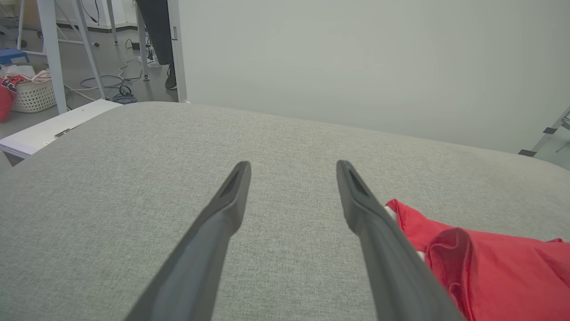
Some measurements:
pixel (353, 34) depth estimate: 22 in.
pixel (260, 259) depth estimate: 8 in.
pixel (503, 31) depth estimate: 20 in.
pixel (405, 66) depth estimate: 23 in.
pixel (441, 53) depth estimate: 22 in.
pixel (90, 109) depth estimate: 29 in.
